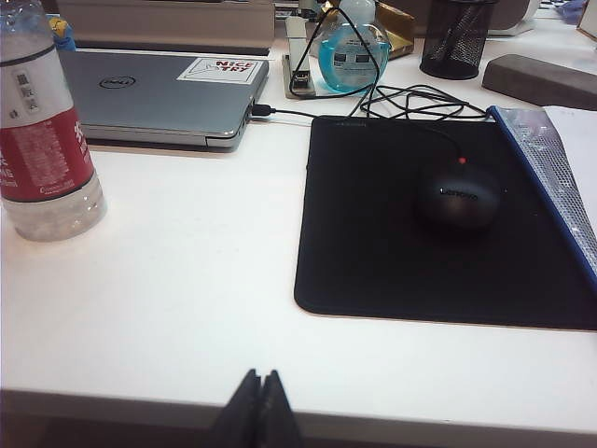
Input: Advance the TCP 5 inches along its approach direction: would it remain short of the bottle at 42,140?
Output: Yes.
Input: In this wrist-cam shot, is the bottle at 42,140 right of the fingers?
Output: No.
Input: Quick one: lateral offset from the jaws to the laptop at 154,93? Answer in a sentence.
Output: To be in line with the laptop at 154,93, the fingertips should slide 7 inches to the left.
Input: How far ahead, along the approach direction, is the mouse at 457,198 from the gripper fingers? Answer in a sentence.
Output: Along the tool axis, the mouse at 457,198 sits beyond the tool tip by 8 inches.
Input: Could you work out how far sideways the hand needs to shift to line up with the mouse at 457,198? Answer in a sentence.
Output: The left/right displacement of the mouse at 457,198 relative to the tool tip is 4 inches to the right.
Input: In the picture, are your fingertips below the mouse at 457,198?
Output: Yes.
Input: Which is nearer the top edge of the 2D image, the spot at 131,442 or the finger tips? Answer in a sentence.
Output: The finger tips are closer to the top edge than the spot at 131,442.
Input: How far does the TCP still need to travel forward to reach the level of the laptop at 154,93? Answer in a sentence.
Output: The fingertips would draw level with the laptop at 154,93 after a forward move of 16 inches.
